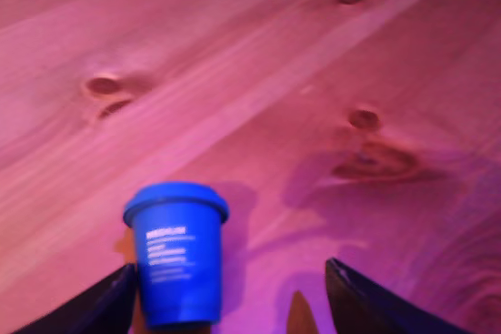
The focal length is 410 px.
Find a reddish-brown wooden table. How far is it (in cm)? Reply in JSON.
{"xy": [283, 88], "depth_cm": 20.8}
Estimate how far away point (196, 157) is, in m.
0.180
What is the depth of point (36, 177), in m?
0.171
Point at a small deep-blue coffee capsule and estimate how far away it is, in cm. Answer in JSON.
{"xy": [176, 257], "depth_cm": 12.3}
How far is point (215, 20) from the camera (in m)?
0.239
